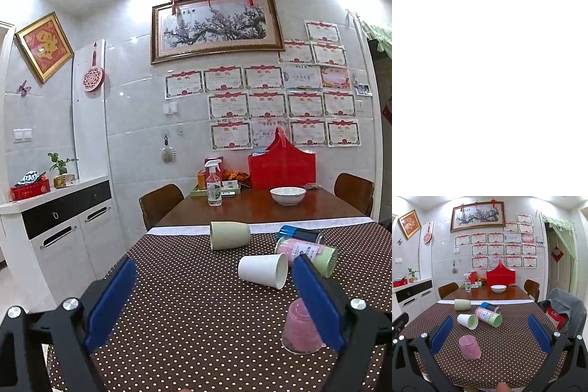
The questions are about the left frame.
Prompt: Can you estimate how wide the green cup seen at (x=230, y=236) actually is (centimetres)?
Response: Around 7.6 cm.

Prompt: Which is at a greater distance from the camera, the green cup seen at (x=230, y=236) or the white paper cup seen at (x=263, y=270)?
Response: The green cup.

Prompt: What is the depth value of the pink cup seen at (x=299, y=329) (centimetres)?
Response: Around 24.1 cm.

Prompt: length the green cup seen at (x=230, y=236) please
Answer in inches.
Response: Around 4.4 in.

